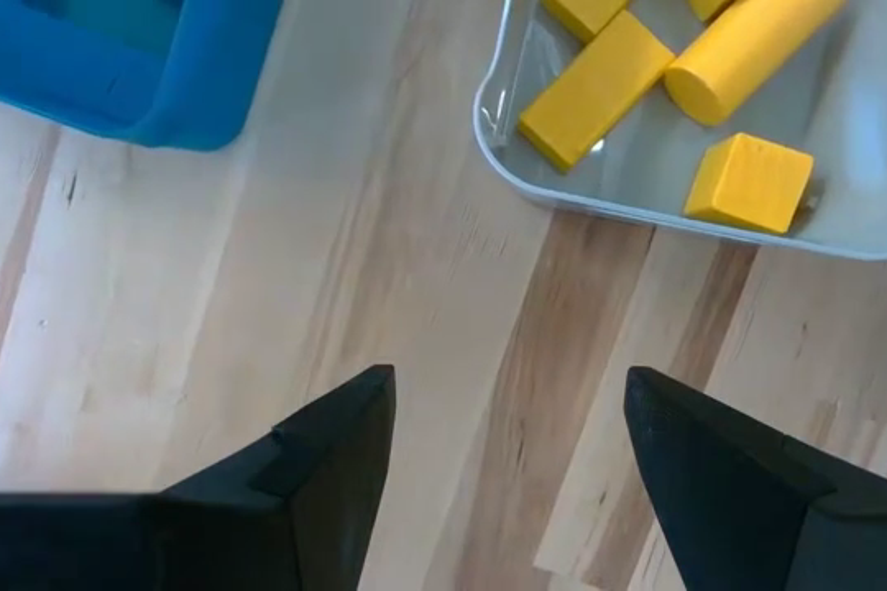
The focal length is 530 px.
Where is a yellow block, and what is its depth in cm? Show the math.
Location: (579, 107)
Endpoints: (538, 149), (650, 34)
Size in pixels = sqrt((650 - 538)^2 + (149 - 34)^2) = 161 px
Actual size: about 6.2 cm
Distance = focal length * actual size / size in pixels = 530 * 6.2 / 161 = 20.4 cm
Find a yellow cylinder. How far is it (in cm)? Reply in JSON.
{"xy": [761, 30], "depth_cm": 19.2}
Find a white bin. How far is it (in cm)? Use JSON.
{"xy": [874, 100], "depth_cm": 18.6}
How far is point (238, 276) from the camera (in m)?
0.24
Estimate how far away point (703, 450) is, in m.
0.08
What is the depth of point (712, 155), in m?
0.21
